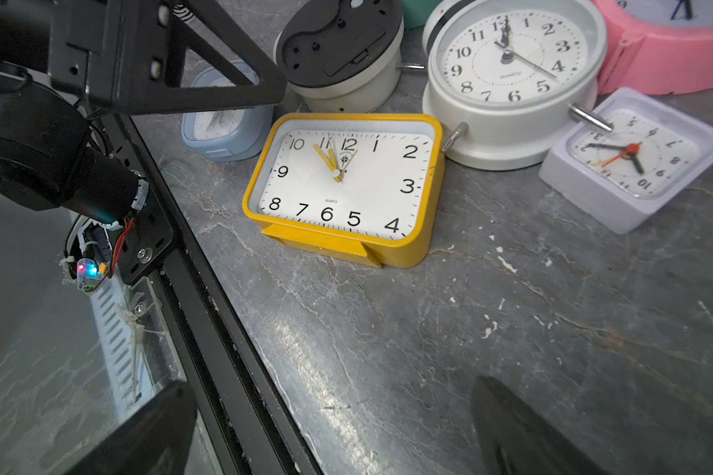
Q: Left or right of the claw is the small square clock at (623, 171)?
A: right
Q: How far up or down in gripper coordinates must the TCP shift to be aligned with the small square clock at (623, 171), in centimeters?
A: up 3.8
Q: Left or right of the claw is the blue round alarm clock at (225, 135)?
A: left
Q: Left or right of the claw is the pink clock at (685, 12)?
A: right
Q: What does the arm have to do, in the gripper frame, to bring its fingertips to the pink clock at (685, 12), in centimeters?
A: right 22.2, up 11.6 and forward 16.4
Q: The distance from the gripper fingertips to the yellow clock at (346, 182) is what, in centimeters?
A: 15.7
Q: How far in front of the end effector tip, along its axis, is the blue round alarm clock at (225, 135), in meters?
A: 0.228
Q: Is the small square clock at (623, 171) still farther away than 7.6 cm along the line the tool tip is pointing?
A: Yes
